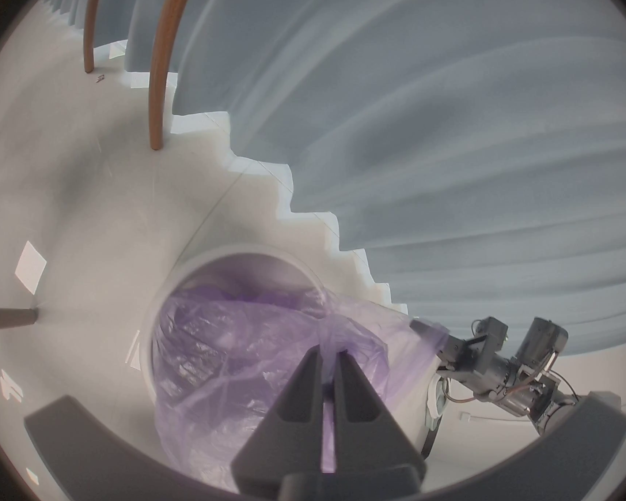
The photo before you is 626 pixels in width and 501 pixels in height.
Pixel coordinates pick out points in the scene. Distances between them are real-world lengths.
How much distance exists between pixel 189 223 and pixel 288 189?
286mm

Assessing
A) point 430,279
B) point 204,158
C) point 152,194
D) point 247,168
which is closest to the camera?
point 152,194

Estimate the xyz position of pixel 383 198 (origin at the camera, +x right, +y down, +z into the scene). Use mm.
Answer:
(181, -135, 459)

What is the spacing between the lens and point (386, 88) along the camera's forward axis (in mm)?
241

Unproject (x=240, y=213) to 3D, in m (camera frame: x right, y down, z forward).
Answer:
(-0.173, -0.089, 0.433)

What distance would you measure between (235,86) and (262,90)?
0.335 feet

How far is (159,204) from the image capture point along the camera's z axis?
0.31 m

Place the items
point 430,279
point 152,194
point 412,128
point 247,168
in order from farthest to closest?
point 430,279 → point 247,168 → point 152,194 → point 412,128

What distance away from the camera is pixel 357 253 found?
70.4cm

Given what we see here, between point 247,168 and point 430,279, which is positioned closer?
point 247,168

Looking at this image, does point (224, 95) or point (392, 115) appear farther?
point (224, 95)

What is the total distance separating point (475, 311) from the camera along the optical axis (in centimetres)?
64.0

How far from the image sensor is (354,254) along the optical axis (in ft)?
2.29

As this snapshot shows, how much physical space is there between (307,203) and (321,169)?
0.277ft

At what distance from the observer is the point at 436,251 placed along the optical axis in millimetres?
502

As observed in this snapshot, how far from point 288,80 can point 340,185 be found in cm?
21.1

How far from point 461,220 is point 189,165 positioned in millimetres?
609

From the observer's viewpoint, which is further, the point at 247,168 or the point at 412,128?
the point at 247,168

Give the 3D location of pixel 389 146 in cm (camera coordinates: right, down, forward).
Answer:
(13.0, -17.9, 28.3)

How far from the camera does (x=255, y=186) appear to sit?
466 mm

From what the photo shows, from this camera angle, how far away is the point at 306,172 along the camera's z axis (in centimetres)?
44.8

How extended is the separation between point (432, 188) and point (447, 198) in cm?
4.1

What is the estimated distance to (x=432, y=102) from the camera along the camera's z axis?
220 mm
